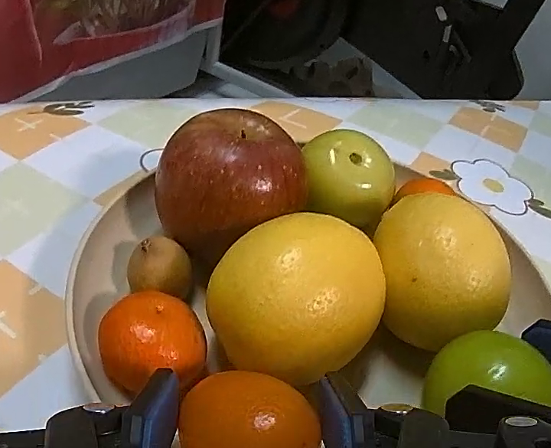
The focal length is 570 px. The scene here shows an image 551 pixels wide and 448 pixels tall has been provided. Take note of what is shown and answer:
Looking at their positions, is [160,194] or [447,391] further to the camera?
[160,194]

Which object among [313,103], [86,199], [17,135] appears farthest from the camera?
[313,103]

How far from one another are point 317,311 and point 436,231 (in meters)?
0.058

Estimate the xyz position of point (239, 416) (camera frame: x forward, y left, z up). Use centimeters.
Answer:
(14.1, 0.9, -4.9)

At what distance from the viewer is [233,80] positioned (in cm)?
133.2

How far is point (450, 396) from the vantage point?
0.568ft

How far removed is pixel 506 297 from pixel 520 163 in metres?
0.193

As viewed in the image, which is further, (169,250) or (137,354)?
(169,250)

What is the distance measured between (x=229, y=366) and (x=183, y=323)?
3.0cm

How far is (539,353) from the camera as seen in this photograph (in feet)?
0.590

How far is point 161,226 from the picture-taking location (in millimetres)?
233

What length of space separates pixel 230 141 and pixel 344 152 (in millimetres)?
59

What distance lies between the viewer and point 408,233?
20.5 cm

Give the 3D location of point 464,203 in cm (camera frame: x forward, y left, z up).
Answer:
(21.5, -7.4, 0.8)

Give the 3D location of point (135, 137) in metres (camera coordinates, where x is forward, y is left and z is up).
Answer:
(0.323, 0.080, 0.051)

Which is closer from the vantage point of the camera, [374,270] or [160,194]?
[374,270]

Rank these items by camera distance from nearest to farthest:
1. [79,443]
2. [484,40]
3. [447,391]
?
[79,443] → [447,391] → [484,40]

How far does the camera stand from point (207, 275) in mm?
227

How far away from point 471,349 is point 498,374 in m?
0.013

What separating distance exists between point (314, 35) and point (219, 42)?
8.63 inches

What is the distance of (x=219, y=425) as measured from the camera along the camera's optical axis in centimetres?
14.0

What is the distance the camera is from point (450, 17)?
88.9 centimetres

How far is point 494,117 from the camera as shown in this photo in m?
0.422
